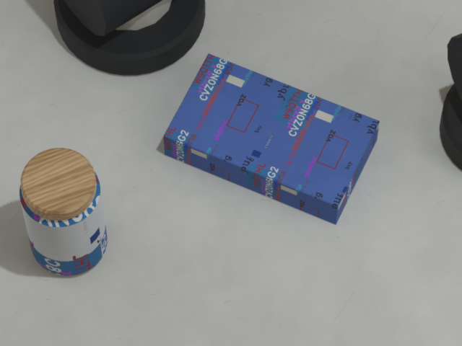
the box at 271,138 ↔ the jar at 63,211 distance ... 0.7 feet
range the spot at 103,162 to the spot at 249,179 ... 0.4 feet
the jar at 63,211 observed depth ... 5.1 feet
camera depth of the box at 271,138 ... 5.5 feet
